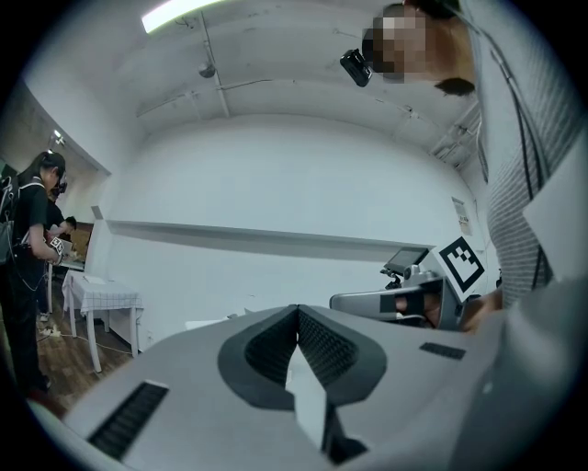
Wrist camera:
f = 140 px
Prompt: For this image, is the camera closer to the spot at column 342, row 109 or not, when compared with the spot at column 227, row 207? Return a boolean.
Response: false

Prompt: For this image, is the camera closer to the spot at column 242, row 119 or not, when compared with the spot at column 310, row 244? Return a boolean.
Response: false

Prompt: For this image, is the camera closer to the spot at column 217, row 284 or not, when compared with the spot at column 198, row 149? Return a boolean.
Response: true

